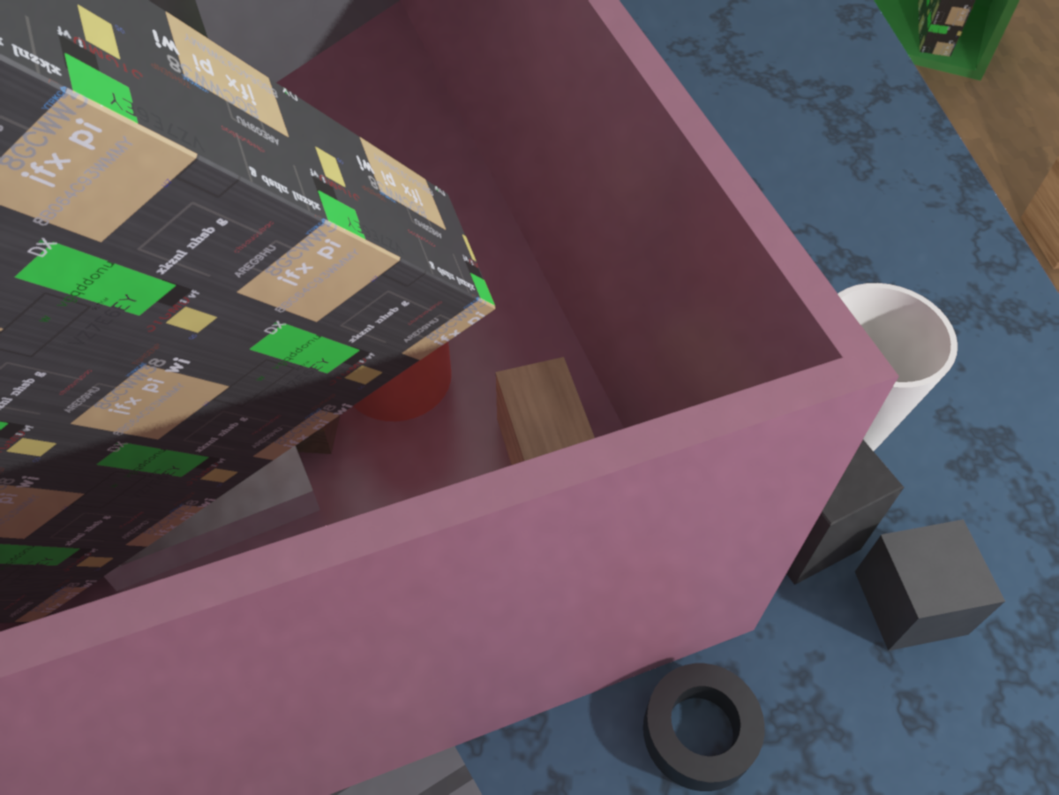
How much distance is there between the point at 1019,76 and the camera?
1837 millimetres

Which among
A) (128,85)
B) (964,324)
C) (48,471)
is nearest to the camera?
(128,85)

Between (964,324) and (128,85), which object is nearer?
(128,85)

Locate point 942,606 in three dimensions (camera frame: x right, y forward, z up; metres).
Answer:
(0.193, 0.441, -0.098)

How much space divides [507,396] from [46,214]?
11.20 inches

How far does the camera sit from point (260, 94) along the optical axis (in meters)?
0.293

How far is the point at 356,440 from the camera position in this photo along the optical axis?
53.6 cm

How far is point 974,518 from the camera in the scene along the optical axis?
0.517 m

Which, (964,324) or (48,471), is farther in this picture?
(964,324)

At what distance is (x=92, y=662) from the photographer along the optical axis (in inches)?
9.90

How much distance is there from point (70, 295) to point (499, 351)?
323mm

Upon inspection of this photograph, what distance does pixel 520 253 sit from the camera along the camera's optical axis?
619 millimetres

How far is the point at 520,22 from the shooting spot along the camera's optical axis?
506 mm

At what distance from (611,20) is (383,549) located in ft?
0.849

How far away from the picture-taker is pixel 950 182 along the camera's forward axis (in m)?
0.669

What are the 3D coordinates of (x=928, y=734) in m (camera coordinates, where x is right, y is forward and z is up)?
(0.191, 0.451, -0.161)

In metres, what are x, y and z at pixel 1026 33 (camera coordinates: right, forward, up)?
(1.014, 1.918, 0.742)

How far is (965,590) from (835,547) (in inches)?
2.41

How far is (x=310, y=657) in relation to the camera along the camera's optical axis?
301mm

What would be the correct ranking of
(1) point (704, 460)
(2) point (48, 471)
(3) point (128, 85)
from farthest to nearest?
(2) point (48, 471)
(1) point (704, 460)
(3) point (128, 85)

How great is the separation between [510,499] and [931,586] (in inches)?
10.65

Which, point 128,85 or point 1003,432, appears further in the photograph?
point 1003,432

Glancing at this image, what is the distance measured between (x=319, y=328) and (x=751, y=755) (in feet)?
0.891
